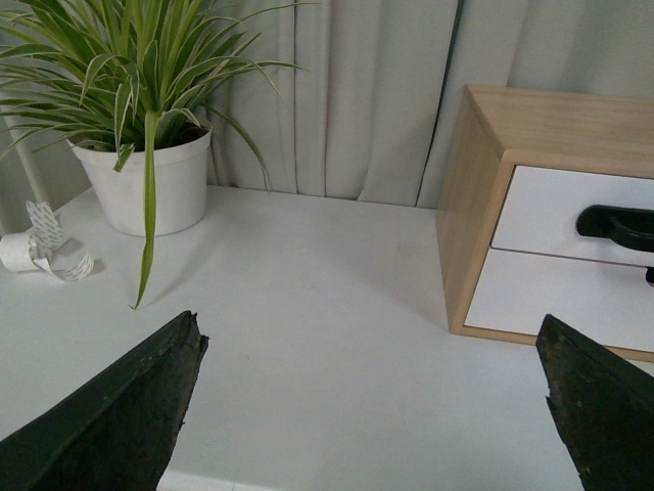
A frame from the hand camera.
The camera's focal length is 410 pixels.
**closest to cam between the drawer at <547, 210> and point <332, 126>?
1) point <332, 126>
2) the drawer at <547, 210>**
2

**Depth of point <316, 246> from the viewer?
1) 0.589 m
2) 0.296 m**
1

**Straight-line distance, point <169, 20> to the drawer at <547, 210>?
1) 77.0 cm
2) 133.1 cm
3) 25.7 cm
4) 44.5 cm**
4

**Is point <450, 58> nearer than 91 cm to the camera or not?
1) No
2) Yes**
2

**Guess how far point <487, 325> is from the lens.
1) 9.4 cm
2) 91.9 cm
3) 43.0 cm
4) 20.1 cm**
3

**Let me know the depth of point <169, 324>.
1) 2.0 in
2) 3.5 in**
2

